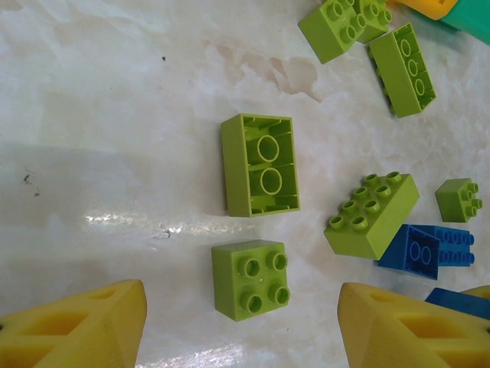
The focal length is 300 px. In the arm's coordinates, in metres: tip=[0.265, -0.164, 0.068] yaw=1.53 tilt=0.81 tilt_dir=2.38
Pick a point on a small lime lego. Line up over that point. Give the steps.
Small lime lego: at (249, 278)
Going straight down, the gripper lands at: (173, 271)
Offset right in the image ≈ 0.026 m
Offset up in the image ≈ -0.002 m
Image right, in the arm's axes = (cos(yaw), sin(yaw)) = (cos(1.53), sin(1.53)) = (0.041, 0.999)
Image up, in the arm's axes = (-sin(yaw), cos(yaw)) = (-0.999, 0.041)
Move = offset right × image right + offset up × image up = 0.026 × (0.041, 0.999) + (-0.002) × (-0.999, 0.041) = (0.003, 0.026) m
New position = tip + move = (0.265, -0.164) + (0.003, 0.026) = (0.268, -0.138) m
Length of the move = √(0.003² + 0.026²) = 0.026 m
Lined up before moving (within 0.02 m)? 0.026 ≥ 0.02, so no
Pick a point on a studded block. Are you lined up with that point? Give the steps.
Studded block: at (373, 215)
Going straight down, the gripper lands at: (173, 271)
Offset right in the image ≈ 0.114 m
Offset up in the image ≈ 0.029 m
Image right, in the arm's axes = (cos(yaw), sin(yaw)) = (cos(1.53), sin(1.53)) = (0.041, 0.999)
Image up, in the arm's axes = (-sin(yaw), cos(yaw)) = (-0.999, 0.041)
Move = offset right × image right + offset up × image up = 0.114 × (0.041, 0.999) + 0.029 × (-0.999, 0.041) = (-0.024, 0.115) m
New position = tip + move = (0.265, -0.164) + (-0.024, 0.115) = (0.241, -0.049) m
Length of the move = √((-0.024)² + 0.115²) = 0.117 m
Lined up (within 0.02 m)? 0.117 ≥ 0.02, so no
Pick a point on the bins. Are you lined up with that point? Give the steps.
Bins: at (473, 17)
Going straight down, the gripper lands at: (173, 271)
Offset right in the image ≈ 0.248 m
Offset up in the image ≈ 0.202 m
Image right, in the arm's axes = (cos(yaw), sin(yaw)) = (cos(1.53), sin(1.53)) = (0.041, 0.999)
Image up, in the arm's axes = (-sin(yaw), cos(yaw)) = (-0.999, 0.041)
Move = offset right × image right + offset up × image up = 0.248 × (0.041, 0.999) + 0.202 × (-0.999, 0.041) = (-0.192, 0.256) m
New position = tip + move = (0.265, -0.164) + (-0.192, 0.256) = (0.073, 0.092) m
Length of the move = √((-0.192)² + 0.256²) = 0.320 m
Lined up (within 0.02 m)? 0.320 ≥ 0.02, so no
